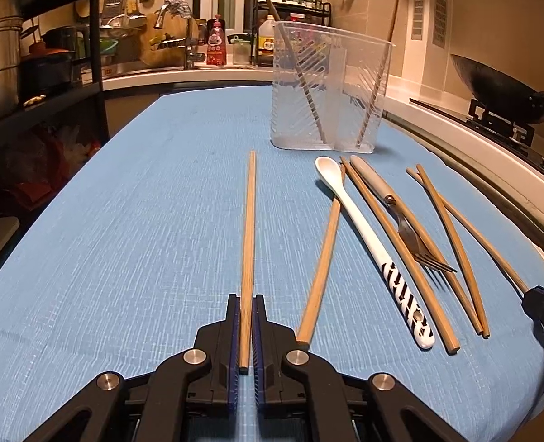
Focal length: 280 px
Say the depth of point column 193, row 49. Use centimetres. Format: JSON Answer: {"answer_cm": 116.6}
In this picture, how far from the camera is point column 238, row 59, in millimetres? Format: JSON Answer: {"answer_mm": 1299}
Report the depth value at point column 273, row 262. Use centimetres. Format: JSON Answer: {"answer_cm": 16.3}
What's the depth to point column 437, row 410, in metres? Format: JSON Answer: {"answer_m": 0.087}
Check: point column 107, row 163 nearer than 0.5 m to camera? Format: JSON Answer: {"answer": true}
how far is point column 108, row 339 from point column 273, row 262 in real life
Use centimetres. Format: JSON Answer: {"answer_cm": 10.1}
